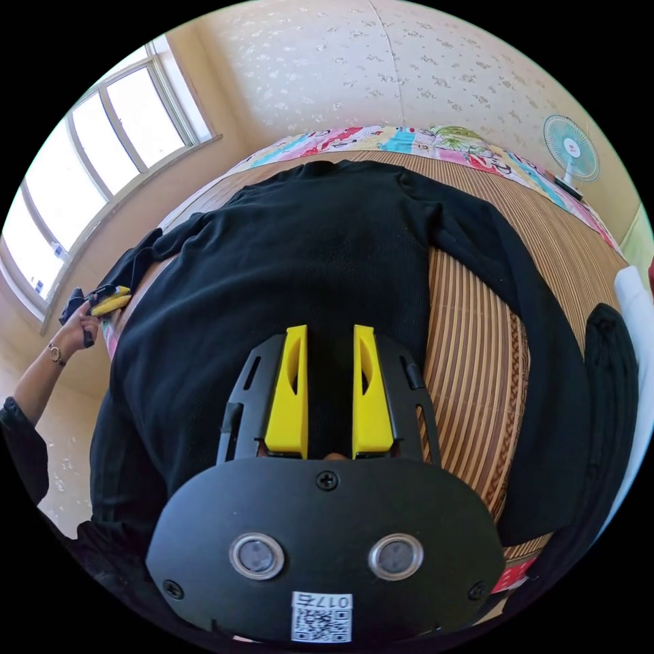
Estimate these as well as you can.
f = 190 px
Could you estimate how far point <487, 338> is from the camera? roughly 15.3 cm
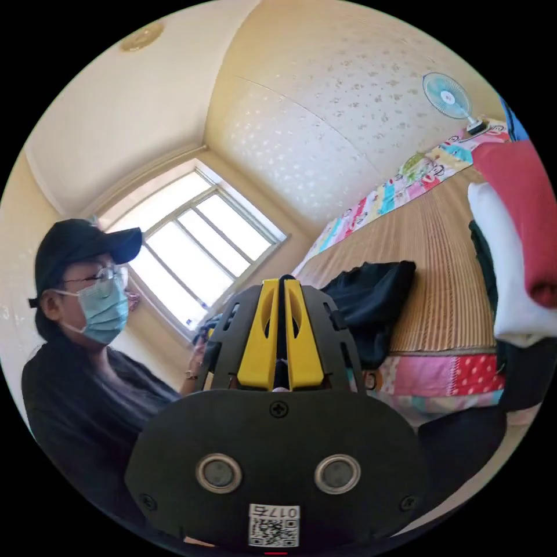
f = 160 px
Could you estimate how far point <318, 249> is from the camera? roughly 166.4 cm
